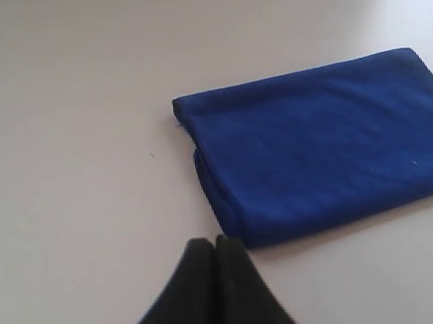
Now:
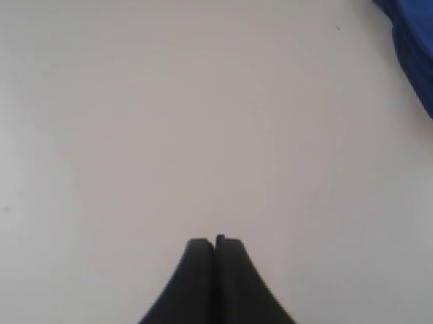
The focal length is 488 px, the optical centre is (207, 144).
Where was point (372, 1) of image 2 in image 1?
[178, 122]
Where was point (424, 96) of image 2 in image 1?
[219, 219]
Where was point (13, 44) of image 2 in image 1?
out of view
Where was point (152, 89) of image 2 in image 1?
out of view
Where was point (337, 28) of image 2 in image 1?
[151, 155]
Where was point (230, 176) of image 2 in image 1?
out of view
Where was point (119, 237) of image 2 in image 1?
out of view
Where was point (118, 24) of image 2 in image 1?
out of view
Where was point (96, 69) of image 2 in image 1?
out of view
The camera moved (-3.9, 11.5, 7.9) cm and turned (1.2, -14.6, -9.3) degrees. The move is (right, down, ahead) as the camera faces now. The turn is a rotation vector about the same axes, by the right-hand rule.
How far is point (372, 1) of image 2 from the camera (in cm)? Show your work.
In image 1: (178, 122)
Lens distortion: small
Without the rotation = (178, 122) rotated by (-1.2, 14.6, 9.3) degrees = (306, 138)
Shift in y = 138 − 1 = 137 px
Pixels from centre = 138 − 144 = -6 px
Depth = (focal length × move down − pixels from centre × move ahead) ÷ shift = (488 × 11.5 − (-6) × 7.9) ÷ 137 = (5612 − (-47.4)) ÷ 137 = 5659.4 ÷ 137 = 41.3 cm
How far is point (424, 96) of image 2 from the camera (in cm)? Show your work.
In image 1: (219, 219)
Lens distortion: small
Without the rotation = (219, 219) rotated by (-1.2, 14.6, 9.3) degrees = (333, 244)
Shift in y = 244 − 96 = 148 px
Pixels from centre = 244 − 144 = 100 px
Depth = (focal length × move down − pixels from centre × move ahead) ÷ shift = (488 × 11.5 − 100 × 7.9) ÷ 148 = (5612 − 790) ÷ 148 = 4822 ÷ 148 = 32.6 cm
